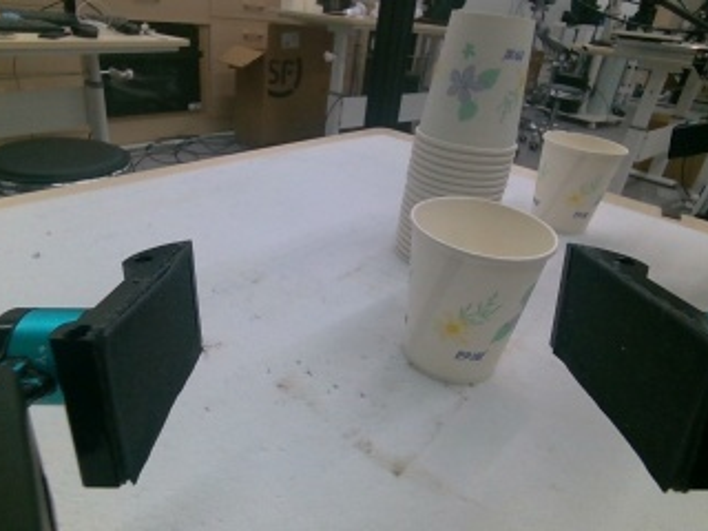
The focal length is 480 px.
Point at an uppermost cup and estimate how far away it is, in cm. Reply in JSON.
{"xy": [472, 109], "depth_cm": 30.8}
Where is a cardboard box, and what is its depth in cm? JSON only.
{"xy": [284, 71], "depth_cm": 258.7}
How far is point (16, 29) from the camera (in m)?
1.349
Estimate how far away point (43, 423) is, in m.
0.206
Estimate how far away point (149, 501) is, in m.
0.179
